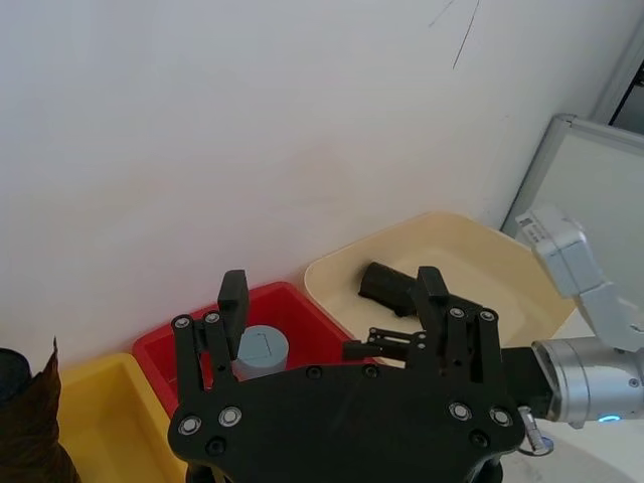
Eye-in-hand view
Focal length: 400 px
Hey, which is nearer the camera, the surface at (49, 261) or the surface at (117, 19)?
=> The surface at (117, 19).
Figure out whether the surface at (600, 121) or the surface at (92, 390) is nearer the camera.
=> The surface at (92, 390).
Farther one, the surface at (238, 47) or the surface at (603, 107)?
=> The surface at (603, 107).
Quick one: depth of the surface at (365, 126)?
=> 0.445 m.
